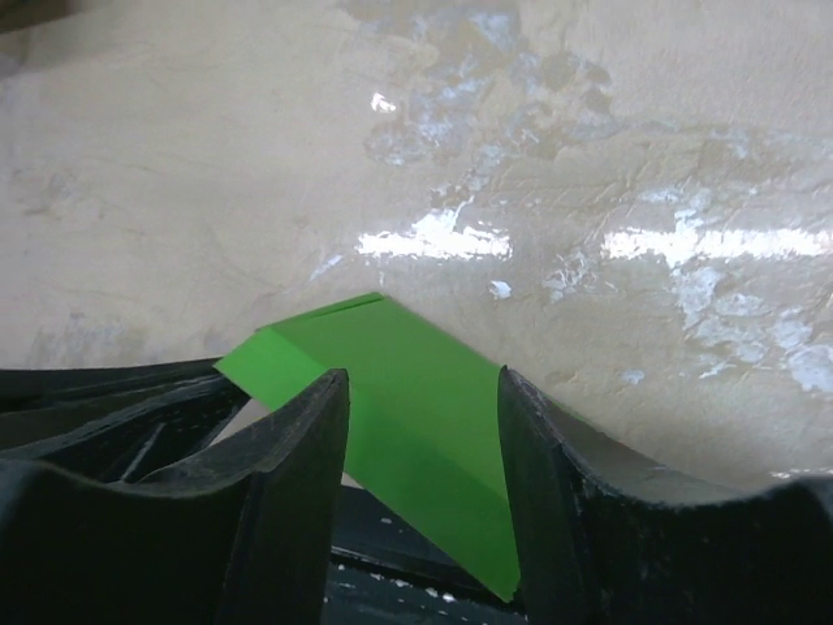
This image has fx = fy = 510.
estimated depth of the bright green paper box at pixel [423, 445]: 16.5 cm
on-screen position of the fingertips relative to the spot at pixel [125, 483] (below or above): above
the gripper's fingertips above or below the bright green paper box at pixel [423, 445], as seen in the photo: above
